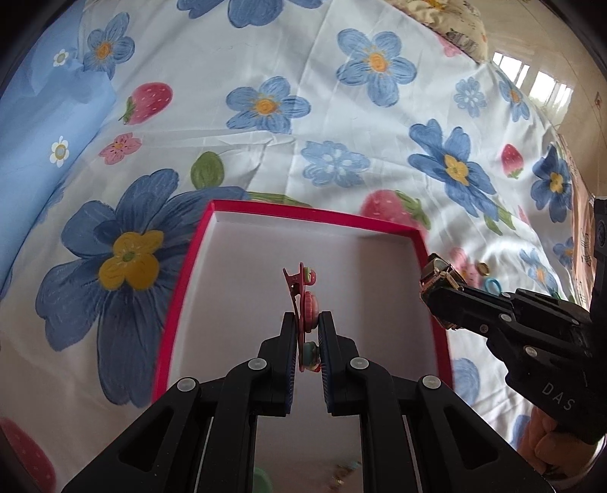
Measured from the camera, the surface at (449,203) is 14 inches away.
The depth at the surface at (422,91) is 14 inches.
Looking at the surface at (450,359) and the surface at (212,116), the camera sits closer to the surface at (450,359).
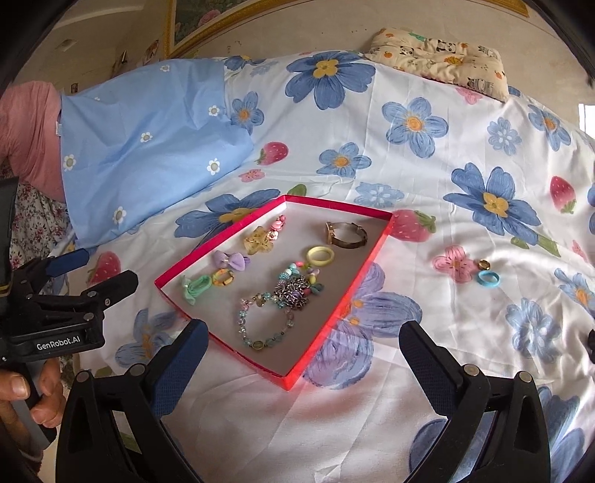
Measured from the camera, the surface at (192,253) is 12 inches away.
The depth at the surface at (183,194) is 22 inches.
Looking at the surface at (404,422) and the surface at (365,191), the camera sits closer to the surface at (404,422).
